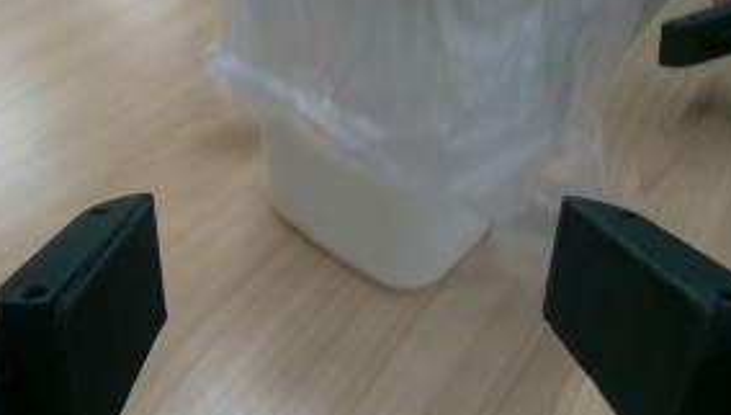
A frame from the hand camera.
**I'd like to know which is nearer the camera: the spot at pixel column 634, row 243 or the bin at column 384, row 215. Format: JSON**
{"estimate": "spot at pixel column 634, row 243"}

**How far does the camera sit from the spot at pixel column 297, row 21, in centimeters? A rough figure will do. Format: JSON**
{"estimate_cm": 18}

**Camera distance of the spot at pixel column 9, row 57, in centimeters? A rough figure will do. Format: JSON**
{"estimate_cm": 36}

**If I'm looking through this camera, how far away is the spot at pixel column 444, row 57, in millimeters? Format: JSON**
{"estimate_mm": 161}

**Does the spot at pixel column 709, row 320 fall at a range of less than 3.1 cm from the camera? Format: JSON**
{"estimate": false}

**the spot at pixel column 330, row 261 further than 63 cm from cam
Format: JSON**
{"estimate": false}

